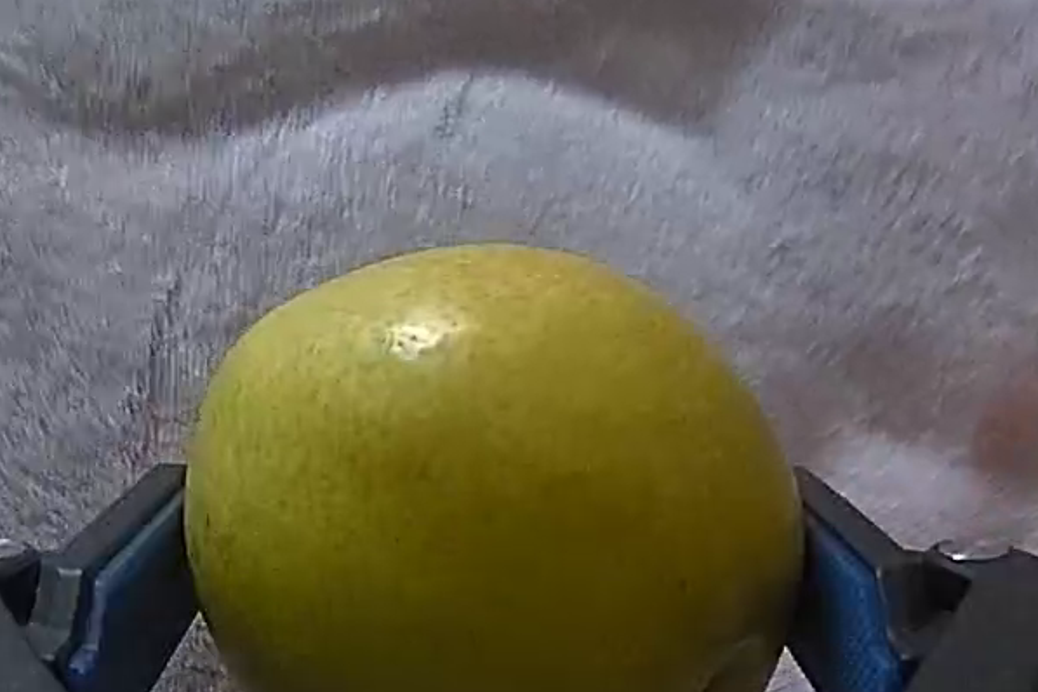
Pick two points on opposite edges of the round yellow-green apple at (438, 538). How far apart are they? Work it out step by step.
True size ≈ 5.9 cm
Opposite edges: (186, 538), (800, 538)
Size in pixels = 800 − 186 = 614 px
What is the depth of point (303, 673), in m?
0.114
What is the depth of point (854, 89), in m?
0.246
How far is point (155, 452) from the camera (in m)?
0.200
